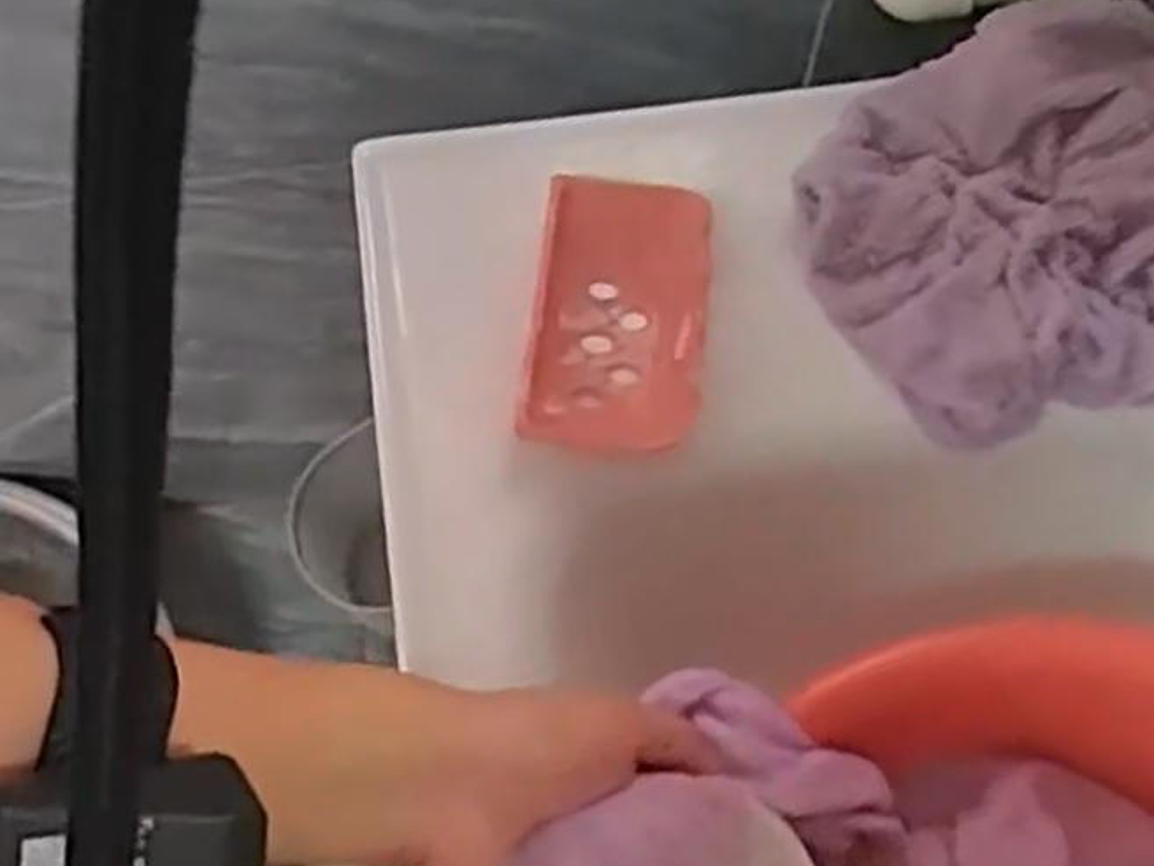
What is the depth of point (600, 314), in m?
0.599
